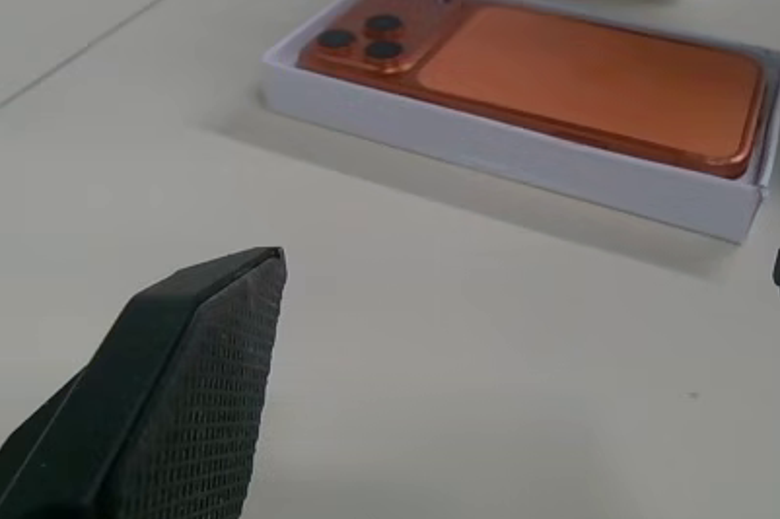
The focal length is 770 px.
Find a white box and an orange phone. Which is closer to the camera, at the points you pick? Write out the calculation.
White box: pixel (691, 201), depth ≈ 22.7 cm
Orange phone: pixel (648, 96), depth ≈ 25.5 cm
Comparison: 22.7 < 25.5
Closer to the camera: white box
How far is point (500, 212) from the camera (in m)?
0.236
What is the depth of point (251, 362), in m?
0.089
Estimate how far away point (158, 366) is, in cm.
6.6
